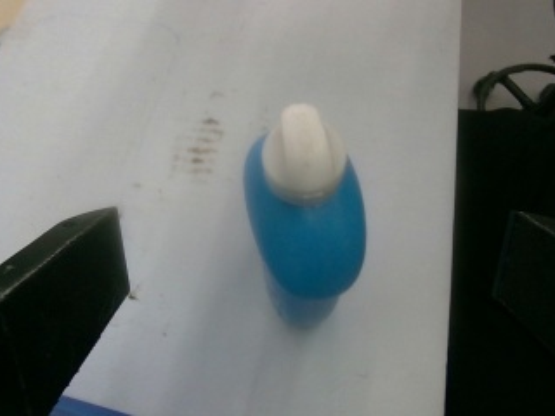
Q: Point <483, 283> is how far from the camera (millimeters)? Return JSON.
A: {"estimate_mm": 388}
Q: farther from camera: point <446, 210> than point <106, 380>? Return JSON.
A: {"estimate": true}
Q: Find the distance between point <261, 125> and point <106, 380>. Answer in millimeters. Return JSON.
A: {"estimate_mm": 260}
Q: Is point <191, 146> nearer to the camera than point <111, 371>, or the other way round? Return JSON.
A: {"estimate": "point <111, 371>"}
